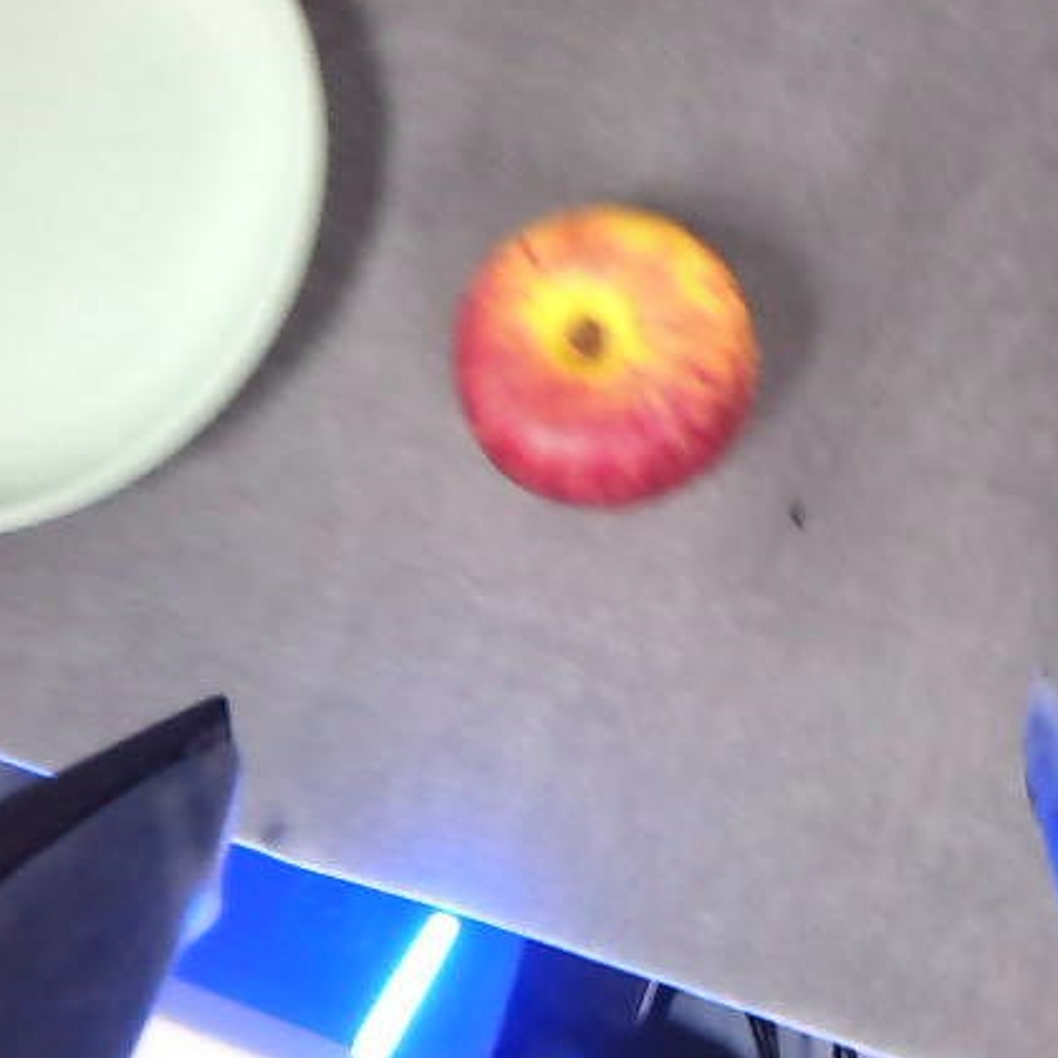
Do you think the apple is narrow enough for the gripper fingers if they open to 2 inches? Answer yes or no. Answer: No
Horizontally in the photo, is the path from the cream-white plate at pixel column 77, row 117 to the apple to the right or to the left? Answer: Right
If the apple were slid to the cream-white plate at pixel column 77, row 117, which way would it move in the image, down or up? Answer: Up
